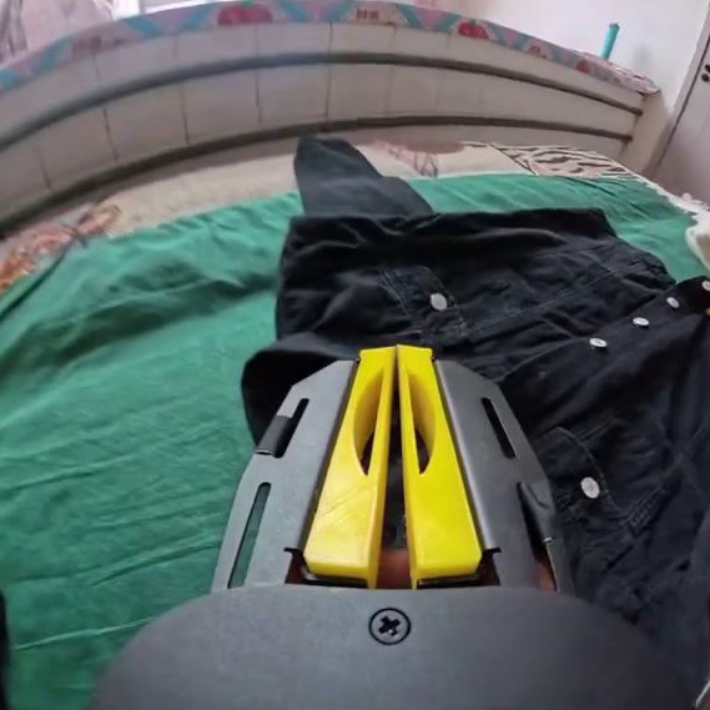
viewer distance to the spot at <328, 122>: 1082 mm.
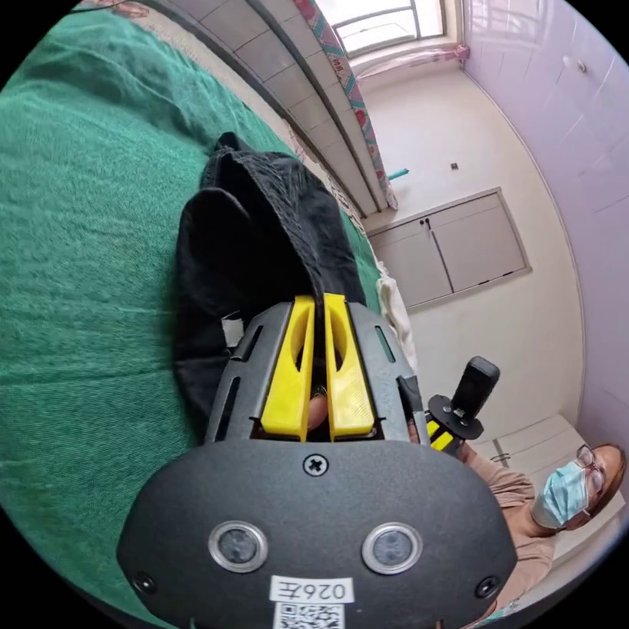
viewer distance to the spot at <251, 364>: 82 mm.
